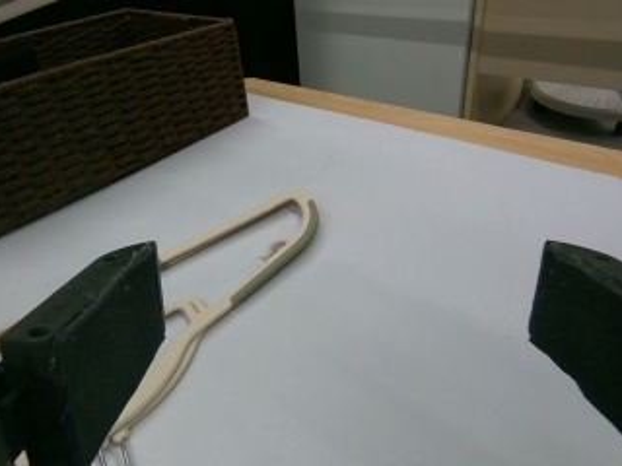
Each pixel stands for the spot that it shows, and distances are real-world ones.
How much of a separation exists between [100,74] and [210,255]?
0.720ft

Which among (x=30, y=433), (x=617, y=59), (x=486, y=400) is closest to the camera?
(x=30, y=433)

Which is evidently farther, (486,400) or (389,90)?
(389,90)

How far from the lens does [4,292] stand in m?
0.33

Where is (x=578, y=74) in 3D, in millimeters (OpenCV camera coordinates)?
(791, -469, 1244)

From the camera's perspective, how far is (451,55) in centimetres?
140.0

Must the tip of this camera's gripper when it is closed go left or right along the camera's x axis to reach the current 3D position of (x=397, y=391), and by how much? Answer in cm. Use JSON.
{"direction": "right", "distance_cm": 3.9}

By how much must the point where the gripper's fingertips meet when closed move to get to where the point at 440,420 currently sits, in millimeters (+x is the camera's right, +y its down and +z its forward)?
(58, 89, 103)

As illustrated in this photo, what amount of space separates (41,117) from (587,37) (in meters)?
1.38

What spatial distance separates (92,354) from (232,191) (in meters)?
0.36

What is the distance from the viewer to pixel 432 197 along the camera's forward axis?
0.37 meters

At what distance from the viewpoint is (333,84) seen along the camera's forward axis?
173.6 centimetres

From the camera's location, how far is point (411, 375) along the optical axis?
237mm

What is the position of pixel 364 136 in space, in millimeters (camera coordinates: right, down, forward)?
(61, -109, 479)

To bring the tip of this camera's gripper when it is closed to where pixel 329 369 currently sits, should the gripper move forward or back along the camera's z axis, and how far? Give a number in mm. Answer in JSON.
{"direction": "forward", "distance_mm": 134}

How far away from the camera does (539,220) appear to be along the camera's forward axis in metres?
0.33

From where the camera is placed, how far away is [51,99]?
381mm

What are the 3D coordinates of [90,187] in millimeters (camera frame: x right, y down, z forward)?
(-228, -47, 433)

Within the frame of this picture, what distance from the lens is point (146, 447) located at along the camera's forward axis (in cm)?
22.0

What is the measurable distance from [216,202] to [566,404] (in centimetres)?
31.2

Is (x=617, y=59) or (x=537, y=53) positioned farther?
(x=537, y=53)

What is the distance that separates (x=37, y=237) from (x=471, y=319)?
14.83 inches

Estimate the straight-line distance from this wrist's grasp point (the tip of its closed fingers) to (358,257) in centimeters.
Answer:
21.1

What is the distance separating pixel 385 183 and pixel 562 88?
1.67 metres

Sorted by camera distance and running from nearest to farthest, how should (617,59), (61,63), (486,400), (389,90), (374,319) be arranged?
(486,400)
(374,319)
(61,63)
(617,59)
(389,90)

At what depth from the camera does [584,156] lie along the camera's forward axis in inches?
17.00
